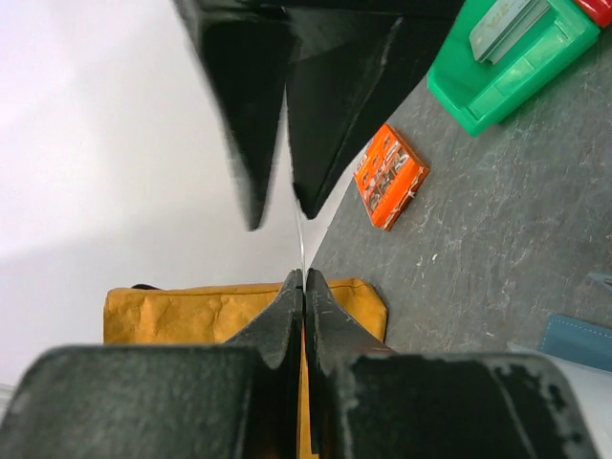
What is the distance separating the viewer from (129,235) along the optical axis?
0.72 metres

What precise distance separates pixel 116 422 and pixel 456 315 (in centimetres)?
33.7

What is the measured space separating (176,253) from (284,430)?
2.383ft

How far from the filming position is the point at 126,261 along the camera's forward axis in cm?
73.1

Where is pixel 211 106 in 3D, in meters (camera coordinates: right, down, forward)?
(-0.179, -0.222, 0.668)

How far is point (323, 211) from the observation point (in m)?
0.76

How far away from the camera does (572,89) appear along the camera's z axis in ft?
0.98

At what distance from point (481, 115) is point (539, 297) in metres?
0.17

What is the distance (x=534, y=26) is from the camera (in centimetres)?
36.9

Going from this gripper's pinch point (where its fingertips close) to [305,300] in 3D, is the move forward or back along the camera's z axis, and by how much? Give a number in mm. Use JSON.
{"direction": "back", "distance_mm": 40}

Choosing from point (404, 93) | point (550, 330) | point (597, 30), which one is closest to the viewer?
point (404, 93)

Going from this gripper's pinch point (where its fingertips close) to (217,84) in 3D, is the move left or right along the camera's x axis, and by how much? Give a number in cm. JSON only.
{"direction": "left", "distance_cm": 1.9}

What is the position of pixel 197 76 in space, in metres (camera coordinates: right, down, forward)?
(-0.199, -0.270, 0.650)

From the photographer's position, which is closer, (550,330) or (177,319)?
(550,330)

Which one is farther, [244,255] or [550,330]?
[244,255]

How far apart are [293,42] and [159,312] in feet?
1.18

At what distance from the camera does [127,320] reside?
37.4 cm

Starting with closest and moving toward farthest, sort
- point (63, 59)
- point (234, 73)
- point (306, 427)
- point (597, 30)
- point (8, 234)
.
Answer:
1. point (306, 427)
2. point (234, 73)
3. point (597, 30)
4. point (63, 59)
5. point (8, 234)

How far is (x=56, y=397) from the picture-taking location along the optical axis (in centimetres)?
3.2

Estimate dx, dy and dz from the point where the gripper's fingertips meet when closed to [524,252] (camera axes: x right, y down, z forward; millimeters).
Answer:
(166, -2, 137)

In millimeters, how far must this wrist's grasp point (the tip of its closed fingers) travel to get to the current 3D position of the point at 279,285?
296

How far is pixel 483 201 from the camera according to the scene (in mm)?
351

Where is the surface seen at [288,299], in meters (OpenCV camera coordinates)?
(-0.007, 0.020, 0.109)

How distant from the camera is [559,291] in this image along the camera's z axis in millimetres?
249

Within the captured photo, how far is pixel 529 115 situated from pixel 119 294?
0.43 meters

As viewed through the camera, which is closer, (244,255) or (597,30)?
(597,30)

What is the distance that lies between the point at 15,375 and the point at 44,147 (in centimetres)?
48.2
